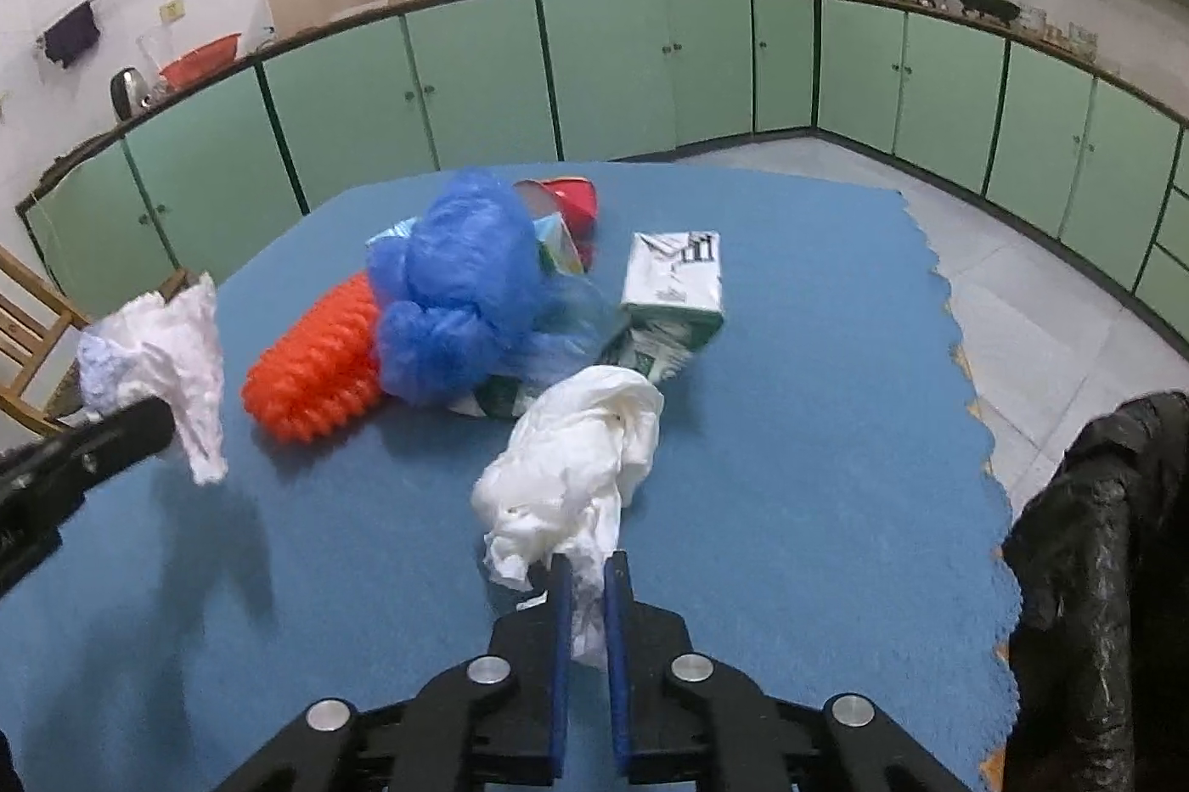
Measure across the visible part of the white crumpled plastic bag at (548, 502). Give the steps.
True span ≈ 4.3 cm
Opposite edges: (473, 485), (621, 520)
Span in pixels = √((621 − 473)² + (520 − 485)²) = 152 px
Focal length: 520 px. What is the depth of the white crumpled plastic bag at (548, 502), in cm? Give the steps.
Distance from the camera = focal length × true span / span in pixels = 520 × 4.3 / 152 = 14.7 cm
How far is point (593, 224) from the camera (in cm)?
32.4
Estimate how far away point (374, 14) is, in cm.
102.9
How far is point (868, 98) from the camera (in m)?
1.69
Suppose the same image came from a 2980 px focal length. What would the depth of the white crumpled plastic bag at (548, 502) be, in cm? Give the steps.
Distance from the camera = focal length × true span / span in pixels = 2980 × 4.3 / 152 = 84.3 cm
